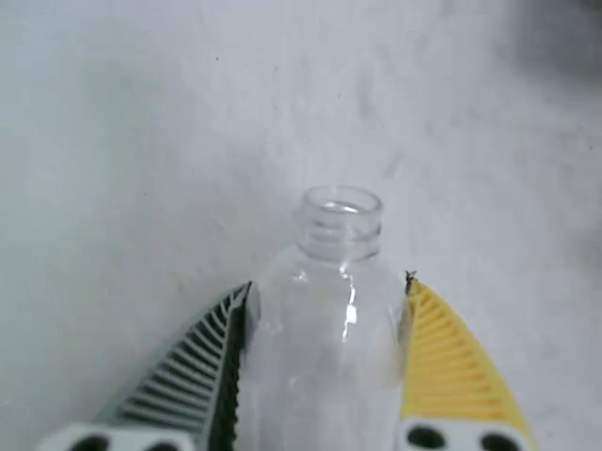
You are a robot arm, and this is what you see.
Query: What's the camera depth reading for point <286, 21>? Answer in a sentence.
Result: It's roughly 182 millimeters from the lens.
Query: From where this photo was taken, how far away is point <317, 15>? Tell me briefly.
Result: Somewhere near 179 millimeters.
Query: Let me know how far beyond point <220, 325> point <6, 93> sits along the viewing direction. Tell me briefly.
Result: by 97 millimeters
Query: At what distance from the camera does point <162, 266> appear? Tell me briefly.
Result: Around 178 millimeters.
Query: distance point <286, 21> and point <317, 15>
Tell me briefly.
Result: approx 13 millimeters
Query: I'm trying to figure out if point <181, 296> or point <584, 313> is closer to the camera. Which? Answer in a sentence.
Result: That's point <584, 313>.
